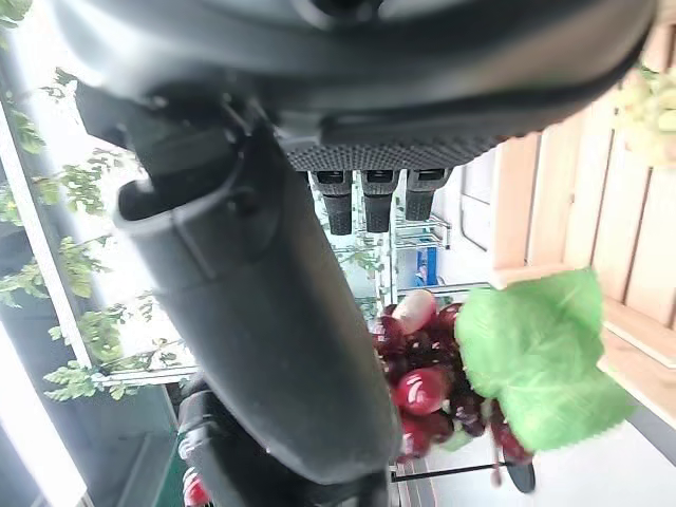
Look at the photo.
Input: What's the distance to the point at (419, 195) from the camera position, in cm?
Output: ~14.2 cm
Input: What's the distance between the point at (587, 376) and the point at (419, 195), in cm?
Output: ~12.1 cm
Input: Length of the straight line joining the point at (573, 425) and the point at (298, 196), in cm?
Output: ~18.3 cm
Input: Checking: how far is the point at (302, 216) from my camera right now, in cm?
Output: ~6.7 cm
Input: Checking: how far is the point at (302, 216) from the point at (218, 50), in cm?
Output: ~3.2 cm
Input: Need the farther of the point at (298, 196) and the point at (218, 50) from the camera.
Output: the point at (298, 196)
